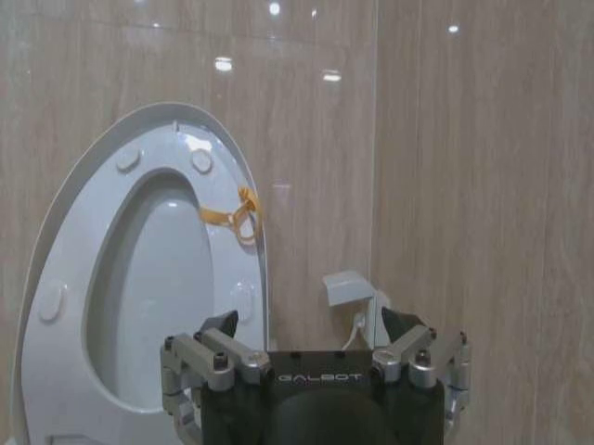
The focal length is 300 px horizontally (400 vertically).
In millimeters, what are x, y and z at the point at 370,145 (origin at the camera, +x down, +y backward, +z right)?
(-179, -863, 203)

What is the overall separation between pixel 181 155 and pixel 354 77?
0.538m

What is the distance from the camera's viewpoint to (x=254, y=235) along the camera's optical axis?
511 millimetres

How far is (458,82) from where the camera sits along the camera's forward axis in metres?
0.464

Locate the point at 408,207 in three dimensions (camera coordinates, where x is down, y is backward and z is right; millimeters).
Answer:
(-32, -619, 225)

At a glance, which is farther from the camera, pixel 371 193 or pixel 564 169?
pixel 371 193

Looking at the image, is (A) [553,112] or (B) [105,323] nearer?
(A) [553,112]

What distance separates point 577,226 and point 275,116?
2.290 ft

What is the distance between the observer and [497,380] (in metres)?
0.356

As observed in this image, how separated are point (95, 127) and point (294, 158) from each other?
0.530m

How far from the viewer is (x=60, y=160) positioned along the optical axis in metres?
0.761

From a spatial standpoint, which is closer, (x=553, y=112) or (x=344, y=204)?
(x=553, y=112)

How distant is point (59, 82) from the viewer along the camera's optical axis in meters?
0.766

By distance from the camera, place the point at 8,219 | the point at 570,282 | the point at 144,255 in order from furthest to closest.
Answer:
the point at 8,219 → the point at 144,255 → the point at 570,282

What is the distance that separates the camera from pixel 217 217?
511 mm

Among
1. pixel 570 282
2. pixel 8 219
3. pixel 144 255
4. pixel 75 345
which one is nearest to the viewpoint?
pixel 570 282

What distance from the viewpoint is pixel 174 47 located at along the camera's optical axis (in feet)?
2.639

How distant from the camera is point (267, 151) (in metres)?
0.839

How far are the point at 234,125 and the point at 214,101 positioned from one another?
0.072 m

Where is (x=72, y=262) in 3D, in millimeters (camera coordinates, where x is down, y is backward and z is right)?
(44, -485, -375)

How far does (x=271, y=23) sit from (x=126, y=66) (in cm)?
40.0

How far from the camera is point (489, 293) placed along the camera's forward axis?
1.236 ft

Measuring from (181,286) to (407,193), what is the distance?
0.473 meters
